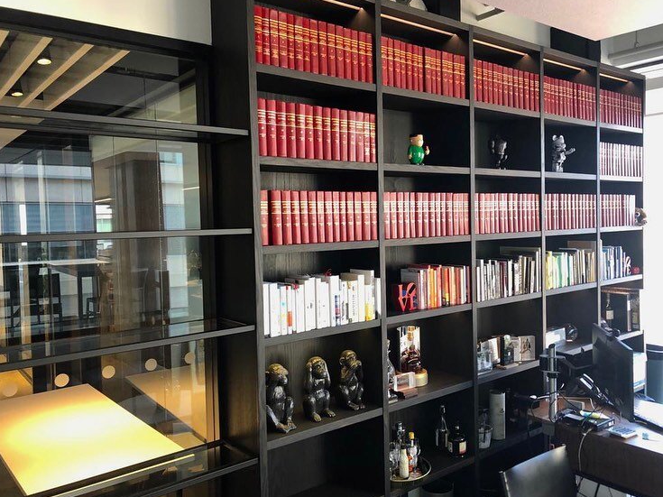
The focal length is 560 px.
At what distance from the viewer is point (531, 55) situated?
3529mm

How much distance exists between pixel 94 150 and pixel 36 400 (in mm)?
962

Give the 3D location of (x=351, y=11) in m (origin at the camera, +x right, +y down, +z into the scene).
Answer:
(0.10, -1.14, 2.71)

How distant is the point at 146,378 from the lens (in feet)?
7.69

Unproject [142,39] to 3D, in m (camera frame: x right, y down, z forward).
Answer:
(-0.76, -0.85, 2.27)

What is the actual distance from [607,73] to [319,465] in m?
3.40

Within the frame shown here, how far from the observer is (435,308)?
2.99 m

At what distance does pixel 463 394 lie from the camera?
3191 mm

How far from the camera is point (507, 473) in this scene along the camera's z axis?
7.56ft

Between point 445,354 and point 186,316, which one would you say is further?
point 445,354

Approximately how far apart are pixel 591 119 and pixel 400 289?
208cm

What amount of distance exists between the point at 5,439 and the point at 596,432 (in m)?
2.65

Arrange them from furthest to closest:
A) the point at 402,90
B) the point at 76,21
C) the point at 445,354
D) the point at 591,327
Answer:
1. the point at 591,327
2. the point at 445,354
3. the point at 402,90
4. the point at 76,21

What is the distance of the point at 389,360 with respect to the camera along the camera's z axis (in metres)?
3.06

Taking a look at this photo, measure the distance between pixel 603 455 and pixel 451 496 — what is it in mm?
908

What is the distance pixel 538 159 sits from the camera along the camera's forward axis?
139 inches

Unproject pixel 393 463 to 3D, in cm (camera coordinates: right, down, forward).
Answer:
(32, 111, 290)

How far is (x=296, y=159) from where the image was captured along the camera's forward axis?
241 centimetres

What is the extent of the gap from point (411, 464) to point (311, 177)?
5.17 feet

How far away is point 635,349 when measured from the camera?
4402 millimetres

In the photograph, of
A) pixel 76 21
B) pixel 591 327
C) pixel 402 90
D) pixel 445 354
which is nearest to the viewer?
pixel 76 21

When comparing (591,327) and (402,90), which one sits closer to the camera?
(402,90)
